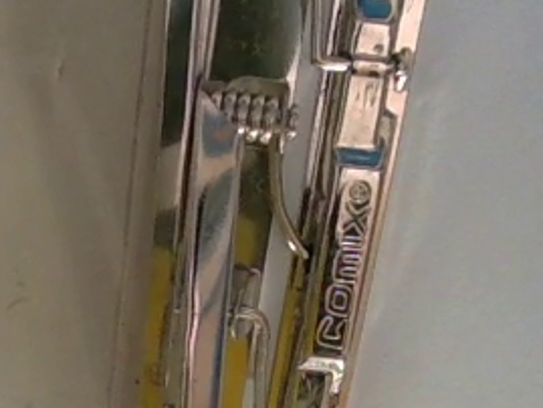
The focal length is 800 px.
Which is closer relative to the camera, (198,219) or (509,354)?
(198,219)

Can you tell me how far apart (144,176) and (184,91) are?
1.5 cm

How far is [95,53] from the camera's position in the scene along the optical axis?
0.100 meters

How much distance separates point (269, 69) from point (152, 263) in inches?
1.09

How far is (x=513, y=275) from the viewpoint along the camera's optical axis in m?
0.114

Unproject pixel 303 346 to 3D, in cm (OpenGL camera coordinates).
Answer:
(0.4, -1.9, -10.7)

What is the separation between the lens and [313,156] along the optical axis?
10.3 centimetres

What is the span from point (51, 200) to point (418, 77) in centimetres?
5.0

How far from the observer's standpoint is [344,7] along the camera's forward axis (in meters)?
0.102

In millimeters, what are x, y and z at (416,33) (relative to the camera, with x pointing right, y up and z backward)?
(18, 21, -105)

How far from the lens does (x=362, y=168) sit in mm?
105

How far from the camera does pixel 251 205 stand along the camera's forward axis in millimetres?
100

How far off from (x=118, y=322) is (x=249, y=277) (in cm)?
1.9

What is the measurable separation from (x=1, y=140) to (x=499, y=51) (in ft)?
0.211

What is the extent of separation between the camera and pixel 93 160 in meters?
0.102

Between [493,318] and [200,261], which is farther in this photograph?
[493,318]

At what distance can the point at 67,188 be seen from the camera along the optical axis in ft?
0.336

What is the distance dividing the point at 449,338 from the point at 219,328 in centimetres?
3.7

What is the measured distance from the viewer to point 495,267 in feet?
0.371

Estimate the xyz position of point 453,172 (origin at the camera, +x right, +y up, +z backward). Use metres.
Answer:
(0.024, 0.004, -0.110)
